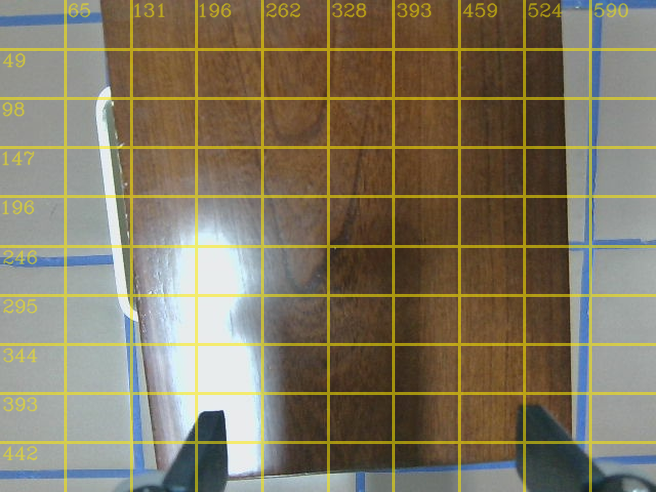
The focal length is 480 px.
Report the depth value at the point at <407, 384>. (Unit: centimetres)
29.2
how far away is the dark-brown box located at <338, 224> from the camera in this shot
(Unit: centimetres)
28.1
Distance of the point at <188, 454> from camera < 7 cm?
nope
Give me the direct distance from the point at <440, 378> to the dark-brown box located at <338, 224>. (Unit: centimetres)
11.3
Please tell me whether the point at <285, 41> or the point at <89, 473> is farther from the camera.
point at <89, 473>
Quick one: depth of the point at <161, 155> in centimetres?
27.5
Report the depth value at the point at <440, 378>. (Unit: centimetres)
29.2
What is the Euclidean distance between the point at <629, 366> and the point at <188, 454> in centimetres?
53.4
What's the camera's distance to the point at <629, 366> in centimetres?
50.9
